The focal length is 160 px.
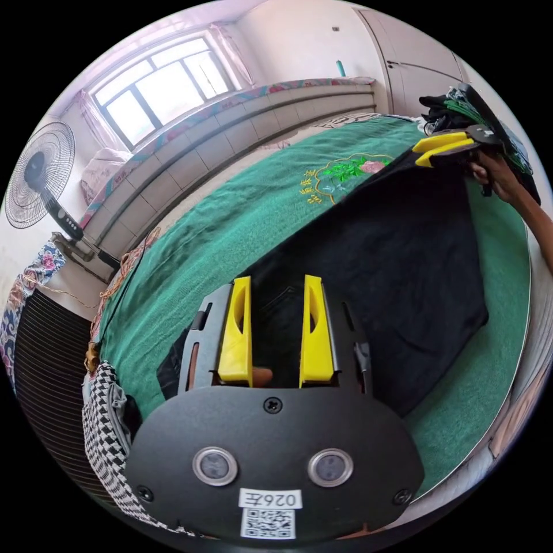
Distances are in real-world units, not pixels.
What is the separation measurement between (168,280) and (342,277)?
1.478 feet

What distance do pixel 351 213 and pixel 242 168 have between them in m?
0.603

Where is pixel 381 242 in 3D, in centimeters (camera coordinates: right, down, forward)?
(17.1, -6.5, 23.2)

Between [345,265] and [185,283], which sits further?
[185,283]

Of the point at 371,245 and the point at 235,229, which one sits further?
the point at 235,229

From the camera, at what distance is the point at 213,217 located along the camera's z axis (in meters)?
0.450

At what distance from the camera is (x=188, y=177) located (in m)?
1.058

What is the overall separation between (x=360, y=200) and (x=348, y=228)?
86 millimetres

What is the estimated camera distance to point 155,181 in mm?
910

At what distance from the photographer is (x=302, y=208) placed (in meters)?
0.348

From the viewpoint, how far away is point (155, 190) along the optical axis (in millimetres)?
953

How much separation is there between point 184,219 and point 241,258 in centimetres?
38.0

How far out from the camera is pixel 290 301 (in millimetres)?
235

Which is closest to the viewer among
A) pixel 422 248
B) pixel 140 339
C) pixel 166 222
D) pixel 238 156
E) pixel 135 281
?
pixel 422 248

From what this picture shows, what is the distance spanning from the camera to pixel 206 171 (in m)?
1.120

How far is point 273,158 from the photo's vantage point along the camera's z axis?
1.682 feet

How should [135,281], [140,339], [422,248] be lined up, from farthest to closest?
[135,281] > [140,339] > [422,248]

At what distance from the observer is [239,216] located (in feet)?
1.395

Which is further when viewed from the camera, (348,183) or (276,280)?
(348,183)

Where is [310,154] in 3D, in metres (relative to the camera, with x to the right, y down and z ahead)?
(0.114, -0.449, 0.465)

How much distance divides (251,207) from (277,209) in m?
0.097

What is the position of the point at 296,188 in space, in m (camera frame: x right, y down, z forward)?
(0.052, -0.255, 0.400)

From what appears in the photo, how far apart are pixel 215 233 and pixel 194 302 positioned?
0.709ft
